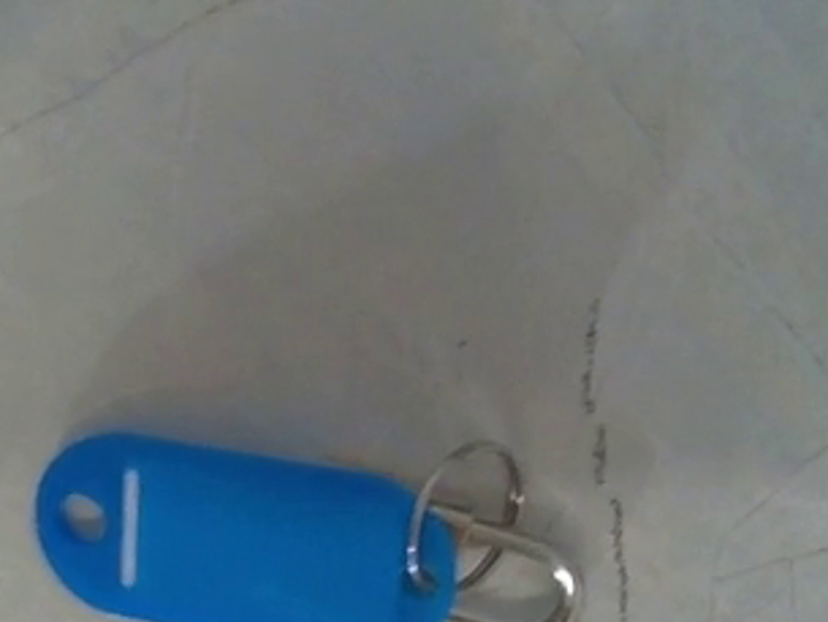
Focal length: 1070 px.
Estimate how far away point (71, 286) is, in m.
0.120
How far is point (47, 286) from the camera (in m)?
0.121
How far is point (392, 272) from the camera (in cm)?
11.7
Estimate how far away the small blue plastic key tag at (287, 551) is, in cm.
12.5
